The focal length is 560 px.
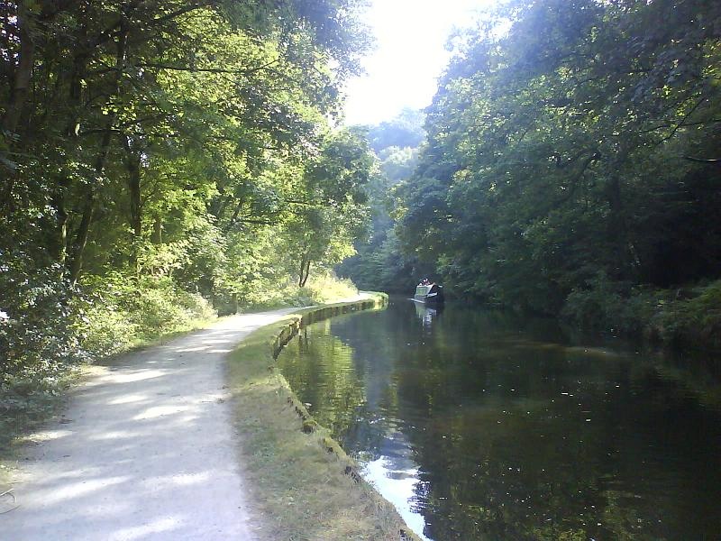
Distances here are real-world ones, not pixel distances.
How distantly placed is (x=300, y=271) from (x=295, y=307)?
7547 mm

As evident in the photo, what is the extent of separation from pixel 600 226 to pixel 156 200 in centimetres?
1811

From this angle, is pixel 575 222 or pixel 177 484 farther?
pixel 575 222

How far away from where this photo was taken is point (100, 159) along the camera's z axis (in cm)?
998

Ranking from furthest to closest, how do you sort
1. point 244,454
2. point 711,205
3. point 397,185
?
point 397,185 → point 711,205 → point 244,454

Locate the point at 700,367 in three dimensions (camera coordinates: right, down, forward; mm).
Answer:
(7993, 2276, 13086)

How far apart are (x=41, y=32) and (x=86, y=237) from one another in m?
4.91

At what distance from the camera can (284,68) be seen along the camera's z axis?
11.1 meters

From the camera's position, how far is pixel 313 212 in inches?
861

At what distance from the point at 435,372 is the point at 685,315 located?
8.53m

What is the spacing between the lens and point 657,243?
2053cm

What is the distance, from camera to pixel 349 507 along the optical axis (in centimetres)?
423

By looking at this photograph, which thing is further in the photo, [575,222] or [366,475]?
[575,222]

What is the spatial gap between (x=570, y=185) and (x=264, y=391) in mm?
12658

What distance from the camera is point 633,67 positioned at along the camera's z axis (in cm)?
945

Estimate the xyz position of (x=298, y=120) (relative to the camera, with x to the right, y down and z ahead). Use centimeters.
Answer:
(-122, -298, 1105)

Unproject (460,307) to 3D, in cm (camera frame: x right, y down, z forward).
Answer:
(734, 269, 4103)

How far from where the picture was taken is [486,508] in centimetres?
559

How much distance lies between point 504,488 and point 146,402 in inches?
182

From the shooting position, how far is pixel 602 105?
35.2ft

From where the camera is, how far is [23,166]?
687cm

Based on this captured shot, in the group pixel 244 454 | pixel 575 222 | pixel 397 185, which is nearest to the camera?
pixel 244 454
